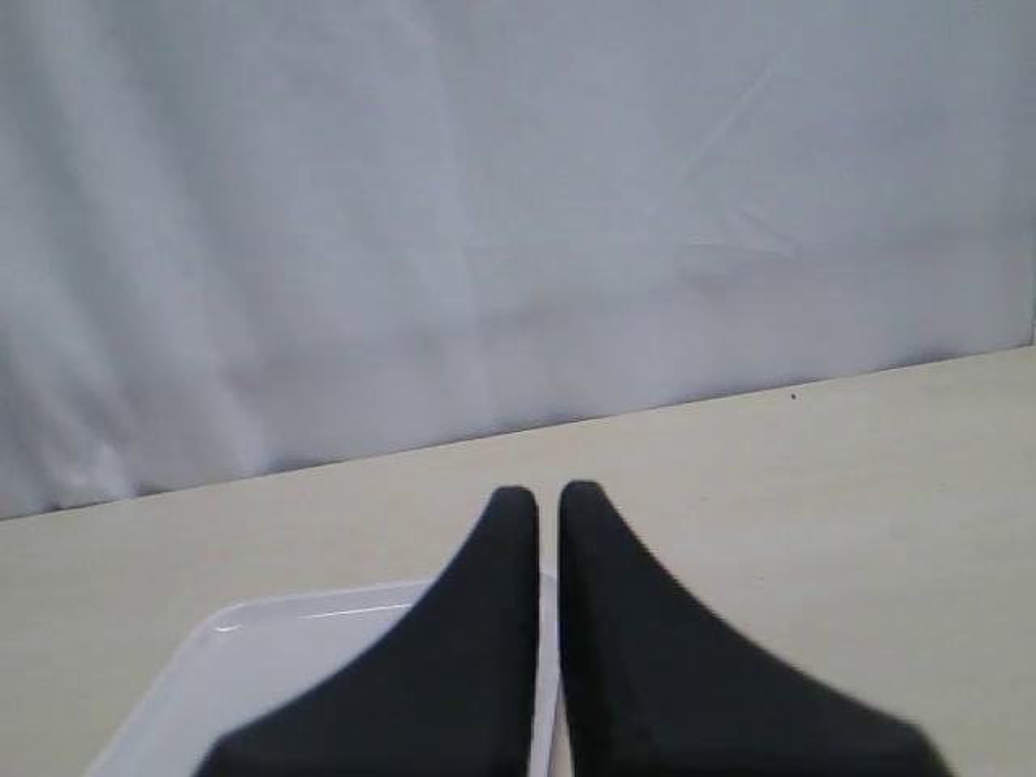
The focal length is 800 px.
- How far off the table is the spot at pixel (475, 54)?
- 0.327 m.
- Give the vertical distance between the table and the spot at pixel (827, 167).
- 0.184 m.
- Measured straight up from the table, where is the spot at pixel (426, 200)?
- 0.227 m.
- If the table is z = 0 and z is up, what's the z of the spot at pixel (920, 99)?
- 0.220 m.
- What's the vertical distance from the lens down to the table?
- 0.311 m.
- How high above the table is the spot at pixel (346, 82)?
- 0.330 m.
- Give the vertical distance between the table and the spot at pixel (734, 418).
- 0.000 m.
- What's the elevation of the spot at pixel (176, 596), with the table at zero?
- 0.000 m.
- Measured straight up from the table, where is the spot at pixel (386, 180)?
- 0.250 m.
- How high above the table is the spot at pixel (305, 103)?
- 0.323 m.
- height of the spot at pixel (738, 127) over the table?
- 0.229 m.
